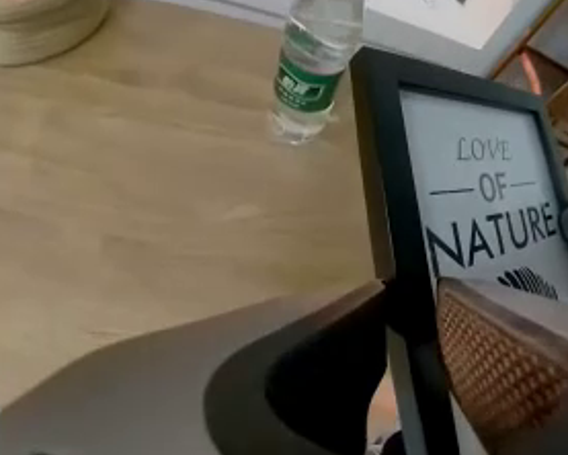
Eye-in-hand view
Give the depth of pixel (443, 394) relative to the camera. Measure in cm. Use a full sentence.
From where the picture was taken, pixel (443, 394) is about 11.0 cm away.
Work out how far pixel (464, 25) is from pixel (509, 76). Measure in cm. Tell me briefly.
The distance from pixel (464, 25) to pixel (509, 76) is 22.3 cm.
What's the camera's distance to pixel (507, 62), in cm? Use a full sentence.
The estimated depth of pixel (507, 62) from the camera is 63.3 cm.
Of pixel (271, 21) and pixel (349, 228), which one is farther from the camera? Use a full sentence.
In this photo, of pixel (349, 228) and pixel (271, 21), the more distant one is pixel (271, 21).
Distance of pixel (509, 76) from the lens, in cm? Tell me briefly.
Pixel (509, 76) sits 68.5 cm from the camera.
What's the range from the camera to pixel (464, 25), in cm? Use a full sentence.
The estimated depth of pixel (464, 25) from the camera is 68.3 cm.
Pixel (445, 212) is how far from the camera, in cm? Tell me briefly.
The photo places pixel (445, 212) at a depth of 11.6 cm.
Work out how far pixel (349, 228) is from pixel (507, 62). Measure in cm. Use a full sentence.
The real-world distance between pixel (349, 228) and pixel (507, 62) is approximately 76.9 cm.
